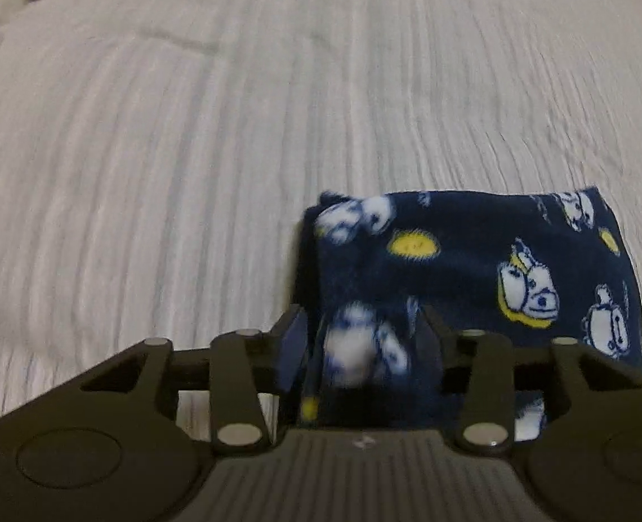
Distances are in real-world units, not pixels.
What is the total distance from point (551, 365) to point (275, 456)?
6.3 centimetres

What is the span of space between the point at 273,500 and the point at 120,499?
0.022m

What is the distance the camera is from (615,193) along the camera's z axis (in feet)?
0.929

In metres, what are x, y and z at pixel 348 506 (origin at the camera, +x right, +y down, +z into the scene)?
(0.003, 0.034, 0.051)

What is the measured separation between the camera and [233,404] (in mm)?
76

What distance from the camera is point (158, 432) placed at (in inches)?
2.55

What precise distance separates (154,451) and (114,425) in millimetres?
11

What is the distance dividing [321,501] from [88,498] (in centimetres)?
3.4

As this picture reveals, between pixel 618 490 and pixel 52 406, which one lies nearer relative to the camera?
pixel 618 490

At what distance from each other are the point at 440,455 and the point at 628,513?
0.102 ft

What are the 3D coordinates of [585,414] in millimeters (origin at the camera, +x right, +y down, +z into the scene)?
(46, 29, 61)

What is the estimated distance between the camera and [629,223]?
27.4 cm

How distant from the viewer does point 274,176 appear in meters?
0.217

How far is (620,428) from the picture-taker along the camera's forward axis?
0.179 feet

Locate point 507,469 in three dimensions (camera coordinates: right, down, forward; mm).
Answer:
(27, 32, 54)

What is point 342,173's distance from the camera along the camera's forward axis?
0.226m

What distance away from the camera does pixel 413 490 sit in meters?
0.053

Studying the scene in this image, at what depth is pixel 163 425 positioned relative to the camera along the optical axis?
0.219 feet
